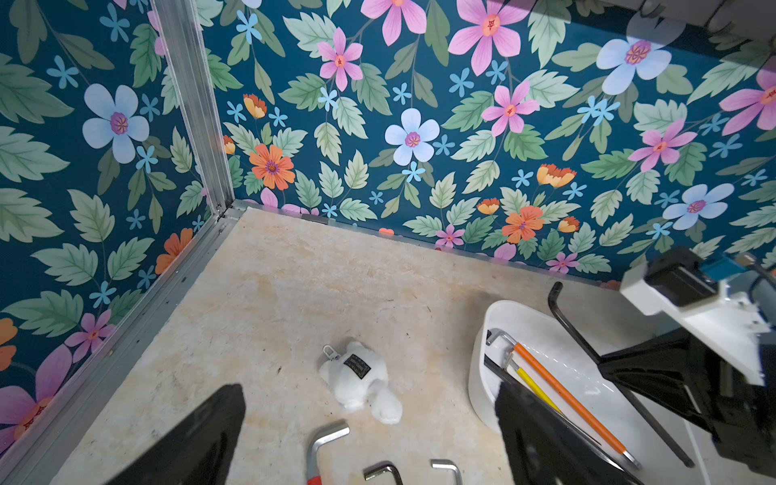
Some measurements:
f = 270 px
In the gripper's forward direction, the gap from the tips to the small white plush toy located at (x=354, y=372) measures 6.1 inches.
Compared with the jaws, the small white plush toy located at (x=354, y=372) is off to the left.
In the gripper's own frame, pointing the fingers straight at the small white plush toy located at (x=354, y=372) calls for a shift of 1.0 inches to the left and 7.1 inches down.
